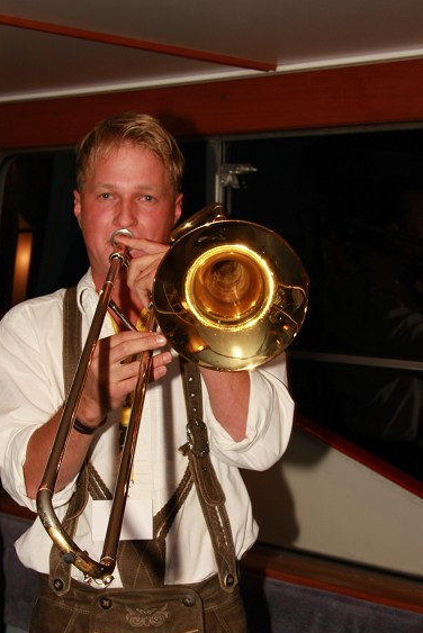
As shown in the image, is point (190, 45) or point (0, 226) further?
point (0, 226)

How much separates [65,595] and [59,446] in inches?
19.0

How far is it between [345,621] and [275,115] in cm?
187

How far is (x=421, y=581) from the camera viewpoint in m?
3.80

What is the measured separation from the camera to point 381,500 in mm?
4248

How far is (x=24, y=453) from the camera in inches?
81.1

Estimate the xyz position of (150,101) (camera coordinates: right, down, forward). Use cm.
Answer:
(-26, -89, 404)

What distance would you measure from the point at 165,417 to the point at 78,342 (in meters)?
0.28

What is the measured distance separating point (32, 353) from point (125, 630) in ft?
2.21

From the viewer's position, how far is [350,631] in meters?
3.26

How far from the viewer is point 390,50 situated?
333 centimetres

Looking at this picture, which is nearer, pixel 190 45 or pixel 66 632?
pixel 66 632

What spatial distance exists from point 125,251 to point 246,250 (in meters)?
0.28

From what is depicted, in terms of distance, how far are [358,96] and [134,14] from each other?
86 centimetres

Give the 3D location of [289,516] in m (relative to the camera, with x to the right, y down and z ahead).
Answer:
(0.37, 0.95, 4.48)

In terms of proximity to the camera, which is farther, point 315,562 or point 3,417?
point 315,562

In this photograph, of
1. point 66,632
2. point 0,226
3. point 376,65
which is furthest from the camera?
point 0,226

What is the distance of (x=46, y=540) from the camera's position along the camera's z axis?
2160 millimetres

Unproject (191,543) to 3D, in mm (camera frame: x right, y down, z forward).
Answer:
(-45, 525, 2166)

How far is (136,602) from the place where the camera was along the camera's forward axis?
2100 millimetres

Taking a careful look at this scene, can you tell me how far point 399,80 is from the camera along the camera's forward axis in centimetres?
333

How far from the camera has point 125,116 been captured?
231cm

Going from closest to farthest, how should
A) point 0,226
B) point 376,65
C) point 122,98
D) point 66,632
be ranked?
point 66,632 → point 376,65 → point 122,98 → point 0,226
